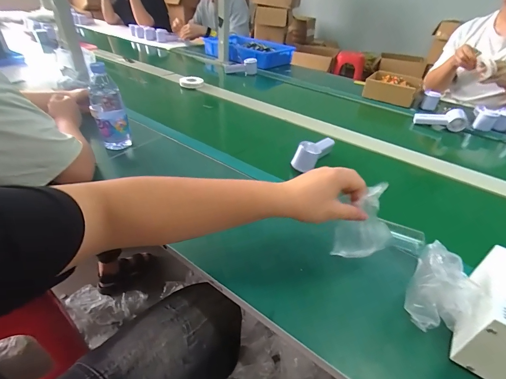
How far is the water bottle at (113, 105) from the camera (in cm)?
66.2
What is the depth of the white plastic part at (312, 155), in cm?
71.6
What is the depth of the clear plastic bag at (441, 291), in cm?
36.6
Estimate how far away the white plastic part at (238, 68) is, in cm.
130.4
